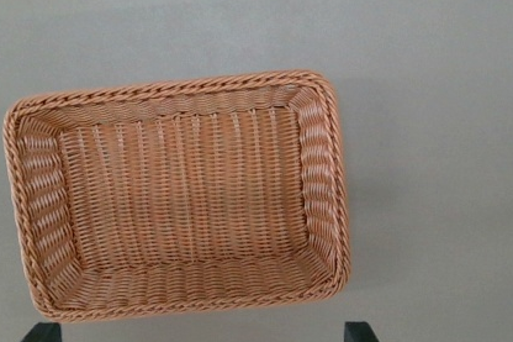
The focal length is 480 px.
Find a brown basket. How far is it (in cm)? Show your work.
Location: (179, 195)
Endpoints: (16, 212), (344, 182)
Apparent size = sqrt((344 - 16)**2 + (212 - 182)**2) = 329 px
True size ~ 34.2 cm
Depth = focal length * true size / apparent size = 480 * 34.2 / 329 = 49.9 cm
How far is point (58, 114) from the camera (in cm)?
50.5
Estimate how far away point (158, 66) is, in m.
0.542
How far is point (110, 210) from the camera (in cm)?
55.5
